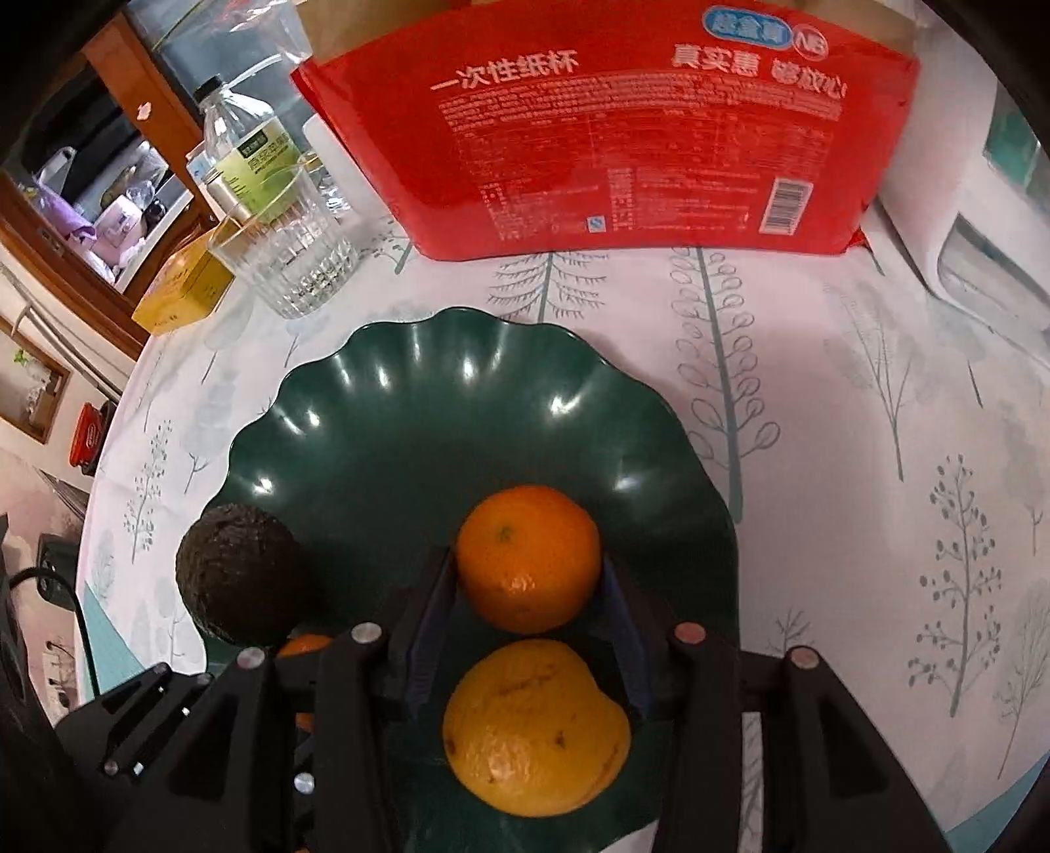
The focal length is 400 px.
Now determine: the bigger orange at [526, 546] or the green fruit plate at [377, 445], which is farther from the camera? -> green fruit plate
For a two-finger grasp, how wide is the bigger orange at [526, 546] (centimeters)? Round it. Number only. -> 4
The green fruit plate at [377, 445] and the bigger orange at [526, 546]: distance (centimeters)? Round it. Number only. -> 10
